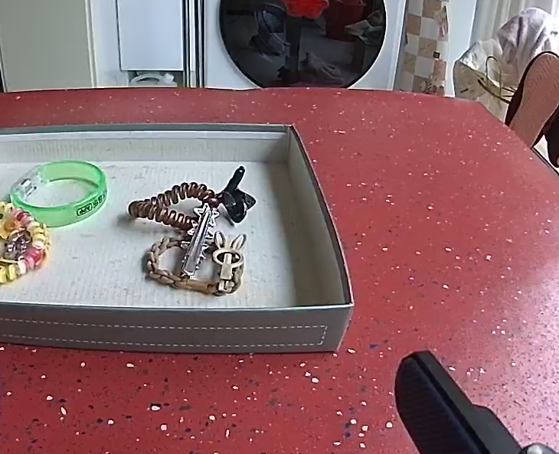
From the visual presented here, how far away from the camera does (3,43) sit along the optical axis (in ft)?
3.217

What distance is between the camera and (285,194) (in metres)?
0.370

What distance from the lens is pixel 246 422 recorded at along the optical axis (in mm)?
210

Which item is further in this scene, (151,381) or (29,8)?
(29,8)

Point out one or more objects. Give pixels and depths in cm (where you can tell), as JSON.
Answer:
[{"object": "black clip", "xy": [235, 199], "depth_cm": 32.4}, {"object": "grey tray", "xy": [94, 323], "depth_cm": 21.5}, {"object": "red table", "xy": [477, 236], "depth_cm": 35.3}, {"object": "green bangle", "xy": [61, 191]}, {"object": "silver clip", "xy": [200, 239], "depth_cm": 29.1}]

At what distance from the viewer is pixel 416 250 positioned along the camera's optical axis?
13.05 inches

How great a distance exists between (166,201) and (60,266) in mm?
89

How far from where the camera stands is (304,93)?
0.566 m

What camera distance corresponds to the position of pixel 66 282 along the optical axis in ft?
0.864

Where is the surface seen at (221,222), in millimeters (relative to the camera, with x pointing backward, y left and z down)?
(-330, 41, -3)

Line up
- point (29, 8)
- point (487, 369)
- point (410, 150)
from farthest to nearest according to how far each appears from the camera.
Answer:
point (29, 8)
point (410, 150)
point (487, 369)

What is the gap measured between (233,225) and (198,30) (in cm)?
103.0

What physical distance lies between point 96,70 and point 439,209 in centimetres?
98.6

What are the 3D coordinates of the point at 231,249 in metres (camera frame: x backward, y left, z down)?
(-0.290, 0.029, 0.014)

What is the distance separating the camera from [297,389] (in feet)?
0.751

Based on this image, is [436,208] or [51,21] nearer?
[436,208]

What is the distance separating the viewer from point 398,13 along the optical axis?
4.245ft

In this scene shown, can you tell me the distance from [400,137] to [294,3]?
939 mm
